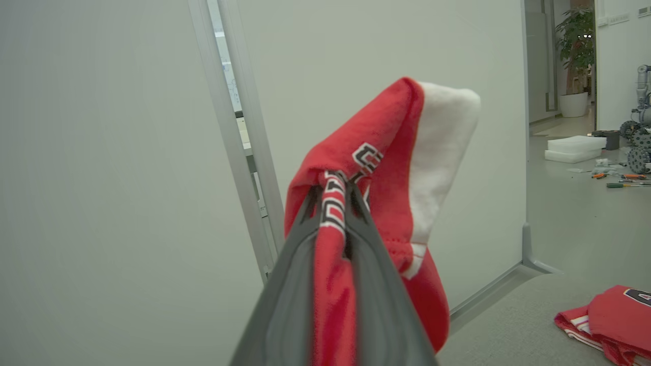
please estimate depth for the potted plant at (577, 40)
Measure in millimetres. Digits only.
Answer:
3143
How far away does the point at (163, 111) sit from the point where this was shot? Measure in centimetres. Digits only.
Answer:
44.4
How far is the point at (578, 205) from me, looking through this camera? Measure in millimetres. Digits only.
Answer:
1546
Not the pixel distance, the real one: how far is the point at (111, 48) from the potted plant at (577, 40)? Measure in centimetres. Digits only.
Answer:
490.4
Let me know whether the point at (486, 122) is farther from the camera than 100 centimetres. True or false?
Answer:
false
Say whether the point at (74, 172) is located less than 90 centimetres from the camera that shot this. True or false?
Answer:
true
